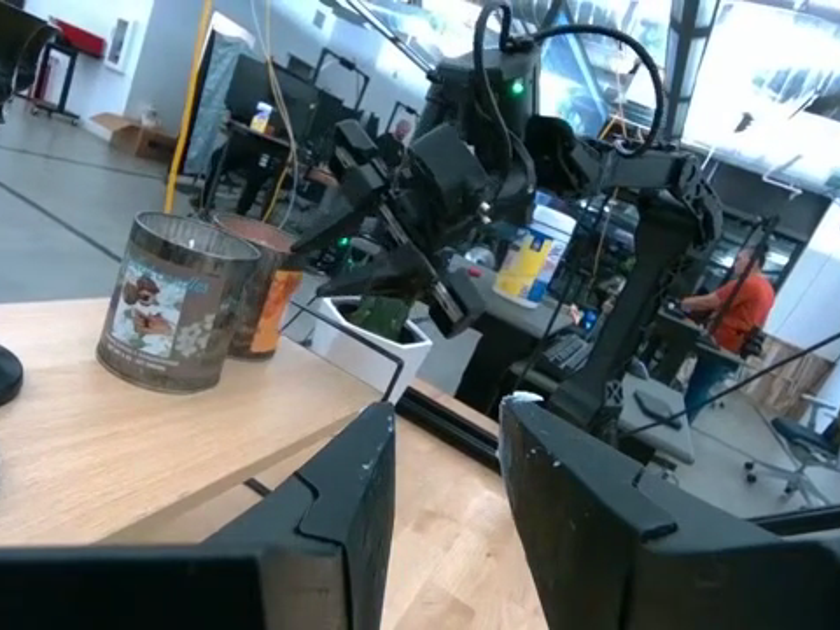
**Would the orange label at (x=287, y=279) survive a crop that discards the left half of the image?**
no

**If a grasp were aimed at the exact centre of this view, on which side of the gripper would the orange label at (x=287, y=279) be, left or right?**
left

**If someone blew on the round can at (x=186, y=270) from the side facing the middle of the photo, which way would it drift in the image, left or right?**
left

